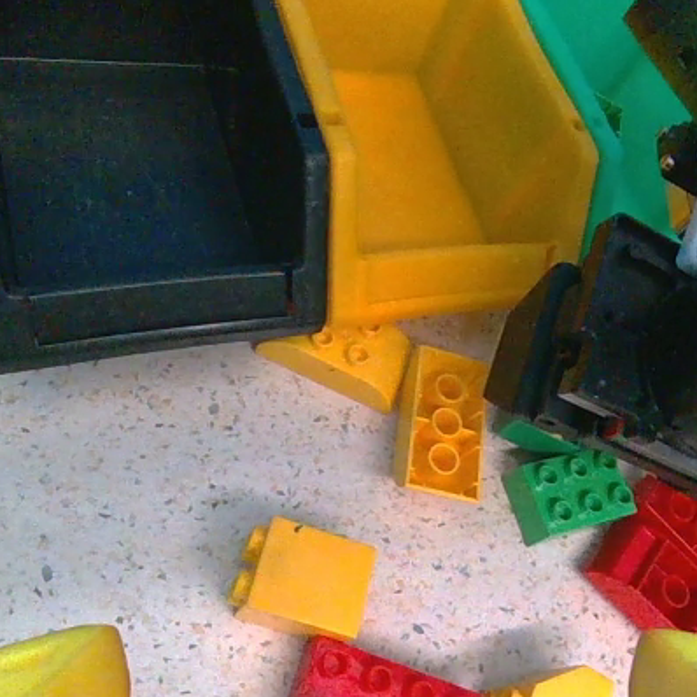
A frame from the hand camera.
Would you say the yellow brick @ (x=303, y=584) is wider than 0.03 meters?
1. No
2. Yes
2.
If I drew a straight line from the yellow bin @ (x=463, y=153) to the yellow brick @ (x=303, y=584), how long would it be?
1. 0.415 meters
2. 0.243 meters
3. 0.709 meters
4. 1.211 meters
2.
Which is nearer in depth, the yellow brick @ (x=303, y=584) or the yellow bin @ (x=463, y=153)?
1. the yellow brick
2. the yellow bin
1.
